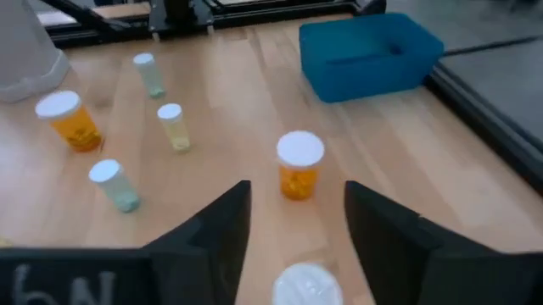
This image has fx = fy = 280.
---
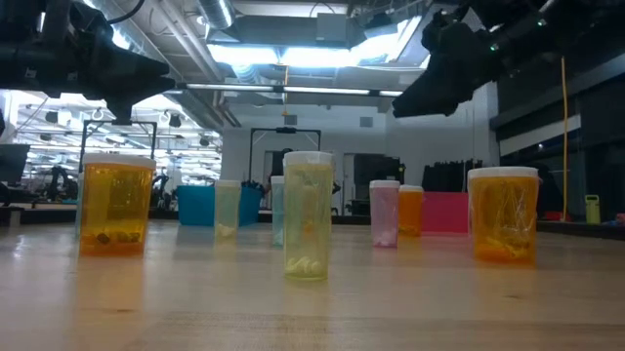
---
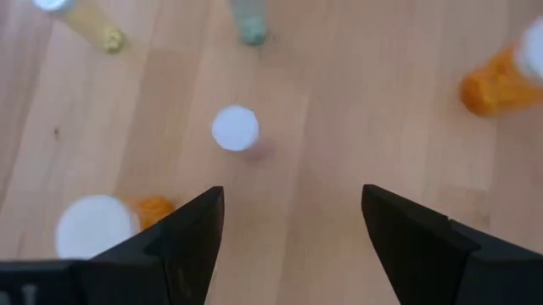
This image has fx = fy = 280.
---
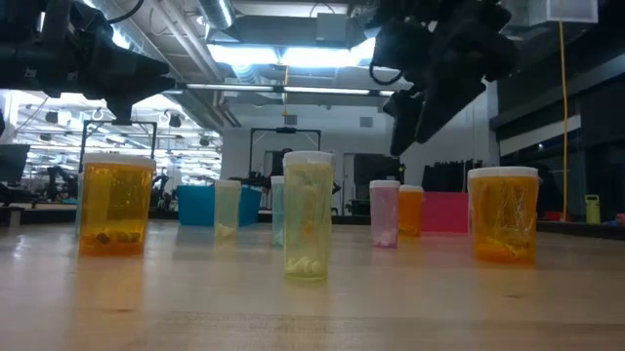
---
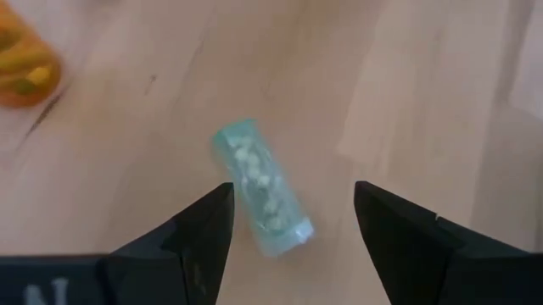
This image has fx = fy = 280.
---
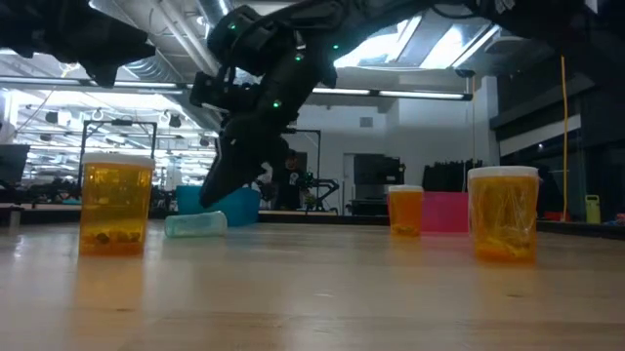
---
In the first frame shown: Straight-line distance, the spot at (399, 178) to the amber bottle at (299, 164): 14.6 centimeters.
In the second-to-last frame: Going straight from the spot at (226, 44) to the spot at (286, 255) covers 11.9 centimeters.
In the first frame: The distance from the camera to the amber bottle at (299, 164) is 25.3 centimeters.
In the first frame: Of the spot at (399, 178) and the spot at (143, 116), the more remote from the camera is the spot at (143, 116).
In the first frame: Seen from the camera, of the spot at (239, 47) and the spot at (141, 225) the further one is the spot at (239, 47).
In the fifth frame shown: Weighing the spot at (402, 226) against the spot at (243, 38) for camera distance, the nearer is the spot at (402, 226).
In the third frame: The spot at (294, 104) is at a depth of 21.8 centimeters.
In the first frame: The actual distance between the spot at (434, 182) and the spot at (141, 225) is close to 33.2 centimeters.
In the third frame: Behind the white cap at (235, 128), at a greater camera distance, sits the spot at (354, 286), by 4.0 centimeters.
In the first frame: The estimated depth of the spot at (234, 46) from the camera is 53.9 centimeters.
